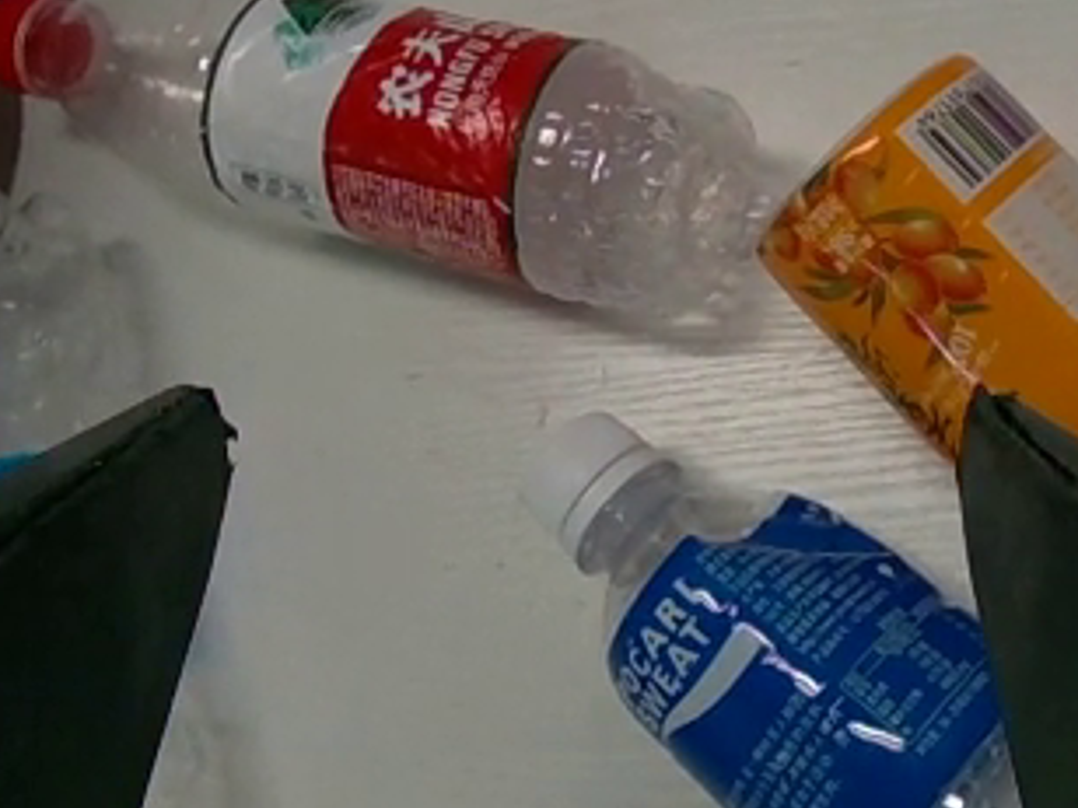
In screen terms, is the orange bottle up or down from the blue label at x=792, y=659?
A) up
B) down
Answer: A
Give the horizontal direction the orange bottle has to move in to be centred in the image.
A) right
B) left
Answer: B
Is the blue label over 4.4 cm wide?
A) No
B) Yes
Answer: B
